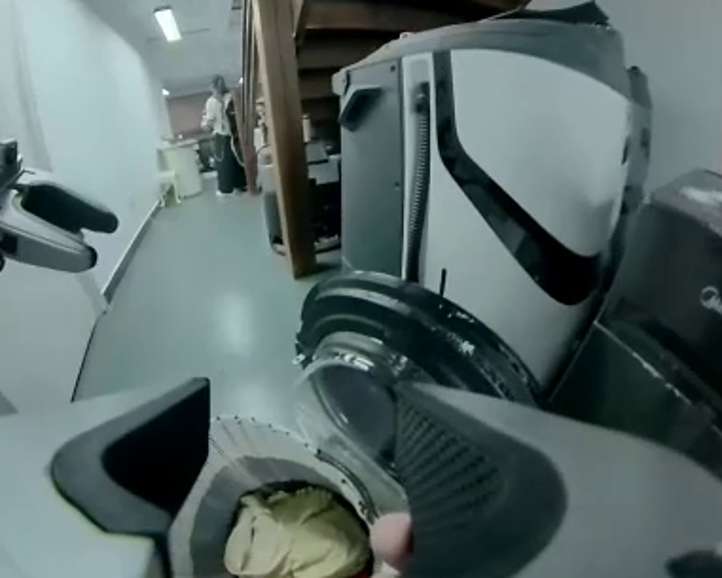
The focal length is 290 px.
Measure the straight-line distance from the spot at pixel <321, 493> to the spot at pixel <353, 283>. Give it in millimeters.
608 mm
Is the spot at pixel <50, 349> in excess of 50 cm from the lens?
yes
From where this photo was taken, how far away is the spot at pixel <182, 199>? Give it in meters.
3.317 m
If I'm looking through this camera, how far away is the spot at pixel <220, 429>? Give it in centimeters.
50.4 cm
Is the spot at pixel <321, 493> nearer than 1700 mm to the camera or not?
yes
